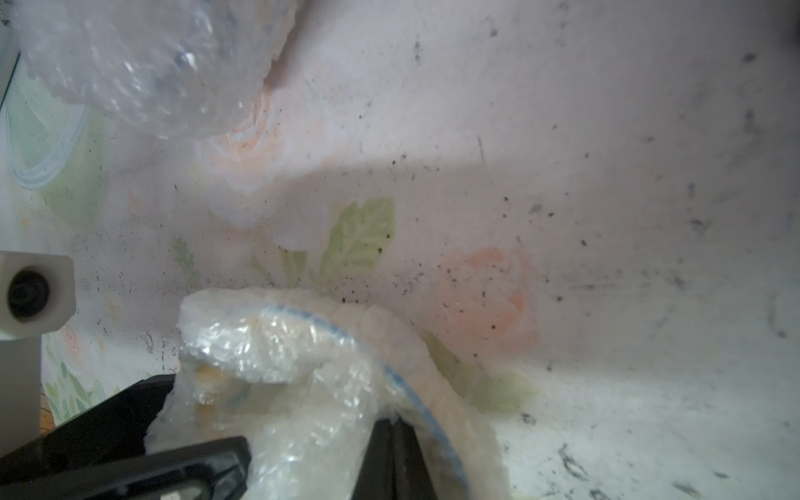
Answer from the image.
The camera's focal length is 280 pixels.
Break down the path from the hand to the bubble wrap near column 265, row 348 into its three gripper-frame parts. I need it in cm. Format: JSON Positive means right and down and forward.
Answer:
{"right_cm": -5.1, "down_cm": -0.9, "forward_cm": 2.1}
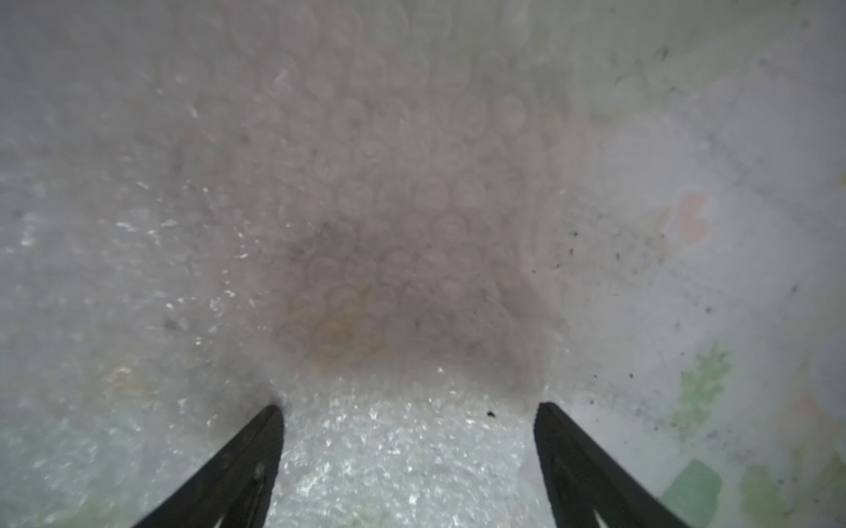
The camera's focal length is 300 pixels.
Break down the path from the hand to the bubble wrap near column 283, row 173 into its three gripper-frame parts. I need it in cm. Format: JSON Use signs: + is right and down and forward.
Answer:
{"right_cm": -3.6, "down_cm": -7.1, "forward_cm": 1.9}
